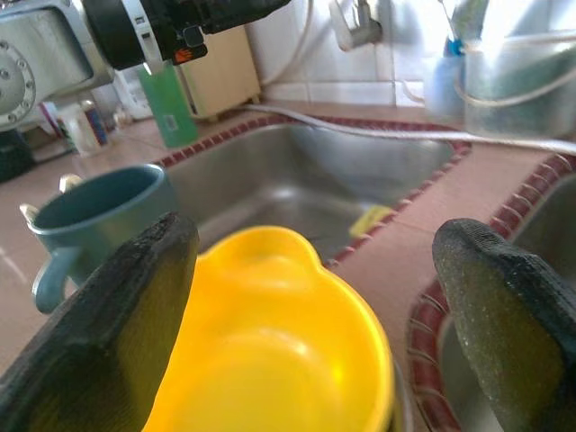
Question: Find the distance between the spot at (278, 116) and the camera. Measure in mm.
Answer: The spot at (278, 116) sits about 671mm away.

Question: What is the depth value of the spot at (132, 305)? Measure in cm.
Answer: It's roughly 6.0cm from the lens.

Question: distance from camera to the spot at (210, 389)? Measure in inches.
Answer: About 6.3in.

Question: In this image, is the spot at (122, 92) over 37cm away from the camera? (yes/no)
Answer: yes

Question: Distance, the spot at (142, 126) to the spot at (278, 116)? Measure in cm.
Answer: My estimate is 38.0cm.

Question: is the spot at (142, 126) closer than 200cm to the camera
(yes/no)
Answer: yes

